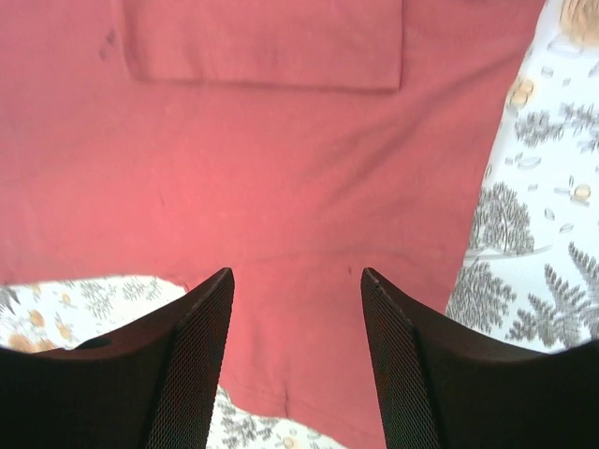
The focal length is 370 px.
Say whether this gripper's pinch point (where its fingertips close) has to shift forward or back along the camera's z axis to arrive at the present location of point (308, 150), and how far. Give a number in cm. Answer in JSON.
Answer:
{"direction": "forward", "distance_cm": 9.1}

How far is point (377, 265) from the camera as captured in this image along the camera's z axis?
0.815 feet

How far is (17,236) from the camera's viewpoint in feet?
1.168

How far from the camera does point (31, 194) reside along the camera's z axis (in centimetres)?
33.4

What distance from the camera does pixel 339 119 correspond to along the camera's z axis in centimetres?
22.9

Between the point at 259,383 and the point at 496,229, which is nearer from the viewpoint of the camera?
the point at 496,229

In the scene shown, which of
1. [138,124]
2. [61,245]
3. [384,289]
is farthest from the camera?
[61,245]

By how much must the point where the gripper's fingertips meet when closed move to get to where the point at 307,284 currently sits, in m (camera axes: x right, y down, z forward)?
(0.007, 0.022, 0.120)

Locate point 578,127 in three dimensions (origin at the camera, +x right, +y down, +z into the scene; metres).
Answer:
(0.148, -0.054, 0.193)

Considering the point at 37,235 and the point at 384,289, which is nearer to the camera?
the point at 384,289

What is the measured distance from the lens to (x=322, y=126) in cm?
23.4

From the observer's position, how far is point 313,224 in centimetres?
25.4

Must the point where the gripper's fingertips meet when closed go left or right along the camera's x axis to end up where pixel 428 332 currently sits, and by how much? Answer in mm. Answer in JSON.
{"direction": "right", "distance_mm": 30}

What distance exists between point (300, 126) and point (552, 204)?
6.11 inches

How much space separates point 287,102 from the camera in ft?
0.773

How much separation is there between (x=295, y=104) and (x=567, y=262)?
0.189 meters

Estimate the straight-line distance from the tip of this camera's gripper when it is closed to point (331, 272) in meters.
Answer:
0.114

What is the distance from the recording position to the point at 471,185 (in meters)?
0.218

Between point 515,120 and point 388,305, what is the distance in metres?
0.159

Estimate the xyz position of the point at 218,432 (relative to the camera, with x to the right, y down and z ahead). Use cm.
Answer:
(-7.6, 19.2, 34.3)

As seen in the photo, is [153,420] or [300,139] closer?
[153,420]

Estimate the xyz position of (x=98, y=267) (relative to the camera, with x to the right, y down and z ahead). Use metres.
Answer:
(-0.183, 0.035, 0.332)

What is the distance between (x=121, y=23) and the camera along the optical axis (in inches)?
9.96

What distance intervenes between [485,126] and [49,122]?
13.01 inches

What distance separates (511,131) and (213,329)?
0.191m

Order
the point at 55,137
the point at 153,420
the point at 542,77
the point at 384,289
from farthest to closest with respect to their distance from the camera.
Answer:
the point at 55,137 > the point at 542,77 > the point at 384,289 > the point at 153,420

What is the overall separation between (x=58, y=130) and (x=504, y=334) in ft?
1.218
